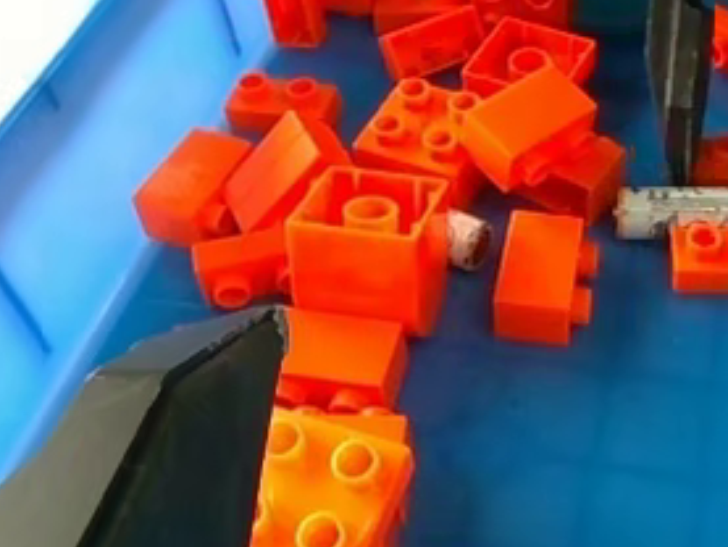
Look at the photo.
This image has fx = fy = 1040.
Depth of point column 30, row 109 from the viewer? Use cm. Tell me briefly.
Point column 30, row 109 has a depth from the camera of 23.7 cm.
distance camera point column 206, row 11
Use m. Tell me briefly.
The camera sees point column 206, row 11 at a depth of 0.300 m.
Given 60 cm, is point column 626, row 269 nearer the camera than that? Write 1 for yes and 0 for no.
1
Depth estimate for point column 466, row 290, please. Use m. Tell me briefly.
Measured from the camera, point column 466, row 290 is 0.255 m away.
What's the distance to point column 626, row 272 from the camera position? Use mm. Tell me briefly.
Relative to the camera, point column 626, row 272 sits at a depth of 252 mm.
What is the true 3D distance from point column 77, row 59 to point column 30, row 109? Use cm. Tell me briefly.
The Euclidean distance from point column 77, row 59 to point column 30, row 109 measures 2.0 cm.
